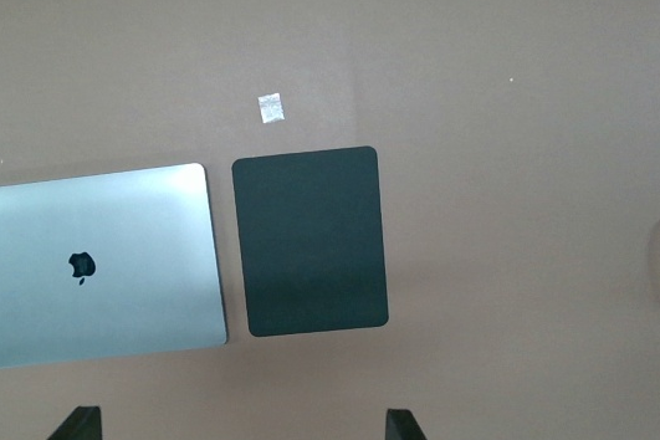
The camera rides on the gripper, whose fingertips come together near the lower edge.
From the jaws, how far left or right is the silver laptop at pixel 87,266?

Looks like 20.3 centimetres left.

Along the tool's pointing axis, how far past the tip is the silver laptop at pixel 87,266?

38.3 centimetres in the pointing direction.

